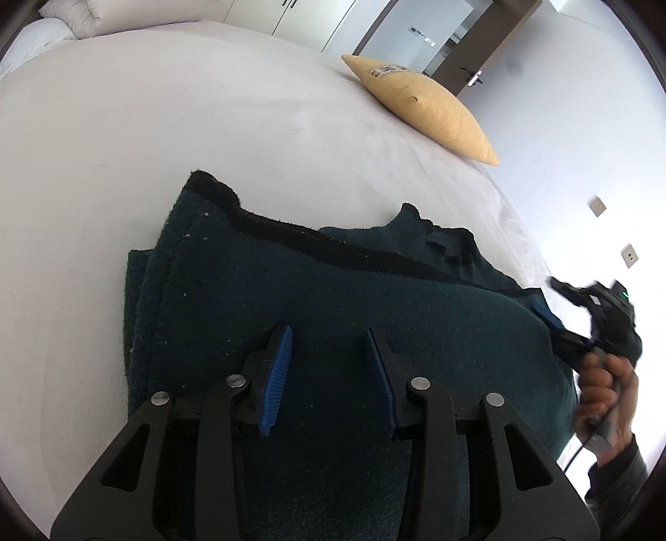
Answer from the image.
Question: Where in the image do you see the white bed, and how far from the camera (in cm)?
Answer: column 166, row 145, 16.0 centimeters

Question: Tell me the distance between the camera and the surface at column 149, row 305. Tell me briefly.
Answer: 9.3 centimeters or so.

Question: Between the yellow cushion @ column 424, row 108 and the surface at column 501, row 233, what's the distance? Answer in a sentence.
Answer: It comes to 34.9 centimeters.

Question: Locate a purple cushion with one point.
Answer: The camera can't see the purple cushion from here.

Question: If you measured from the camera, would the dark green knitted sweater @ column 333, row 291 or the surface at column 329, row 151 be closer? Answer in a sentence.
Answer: The dark green knitted sweater @ column 333, row 291 is closer to the camera.

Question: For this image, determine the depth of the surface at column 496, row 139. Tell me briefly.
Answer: Somewhere near 155.0 centimeters.

